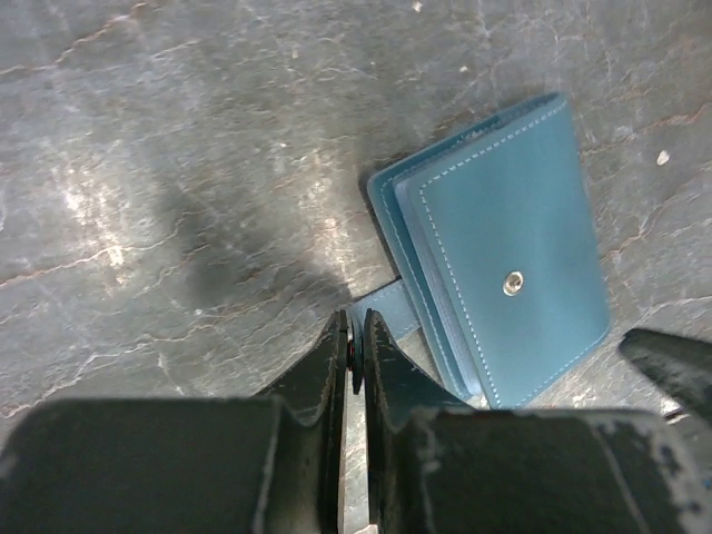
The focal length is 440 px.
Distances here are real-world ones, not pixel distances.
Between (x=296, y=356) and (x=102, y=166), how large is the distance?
8.7 centimetres

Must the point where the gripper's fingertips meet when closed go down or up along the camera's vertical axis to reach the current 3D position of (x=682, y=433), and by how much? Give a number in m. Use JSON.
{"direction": "down", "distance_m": 0.079}

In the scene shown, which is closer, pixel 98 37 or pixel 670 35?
pixel 98 37

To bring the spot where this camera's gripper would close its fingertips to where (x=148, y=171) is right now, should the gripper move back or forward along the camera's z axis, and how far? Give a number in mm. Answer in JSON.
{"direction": "back", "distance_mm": 22}

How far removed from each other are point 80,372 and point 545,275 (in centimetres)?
16.2

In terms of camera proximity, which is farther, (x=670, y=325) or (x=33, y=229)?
(x=670, y=325)

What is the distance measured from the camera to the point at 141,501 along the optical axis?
0.03 m

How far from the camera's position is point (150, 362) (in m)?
0.14

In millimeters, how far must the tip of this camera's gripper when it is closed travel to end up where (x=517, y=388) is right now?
69

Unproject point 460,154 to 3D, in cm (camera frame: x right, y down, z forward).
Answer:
(3.1, -3.6, 13.9)

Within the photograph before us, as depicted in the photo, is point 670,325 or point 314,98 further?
point 670,325

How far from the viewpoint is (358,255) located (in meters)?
0.16

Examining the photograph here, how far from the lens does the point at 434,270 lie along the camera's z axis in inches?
5.74

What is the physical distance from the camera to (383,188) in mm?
144

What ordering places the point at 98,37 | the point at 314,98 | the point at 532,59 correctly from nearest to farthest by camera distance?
the point at 98,37 < the point at 314,98 < the point at 532,59

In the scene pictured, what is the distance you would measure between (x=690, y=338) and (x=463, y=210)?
70mm

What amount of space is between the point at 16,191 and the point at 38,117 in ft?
0.07

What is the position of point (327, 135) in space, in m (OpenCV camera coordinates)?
(-0.012, -0.044, 0.143)

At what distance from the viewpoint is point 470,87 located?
0.511 feet

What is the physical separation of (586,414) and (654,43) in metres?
0.21

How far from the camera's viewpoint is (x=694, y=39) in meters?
0.19

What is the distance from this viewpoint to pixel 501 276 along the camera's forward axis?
6.04 inches

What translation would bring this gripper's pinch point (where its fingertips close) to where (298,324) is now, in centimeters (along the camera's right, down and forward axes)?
(-2.1, 0.0, 0.7)

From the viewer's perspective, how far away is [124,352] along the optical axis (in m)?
0.14

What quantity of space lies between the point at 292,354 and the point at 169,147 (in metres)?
0.08

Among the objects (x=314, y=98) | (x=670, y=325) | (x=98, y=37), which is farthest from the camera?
(x=670, y=325)

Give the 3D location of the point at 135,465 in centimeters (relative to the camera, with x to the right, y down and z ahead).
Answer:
(-1.6, 1.4, 3.1)
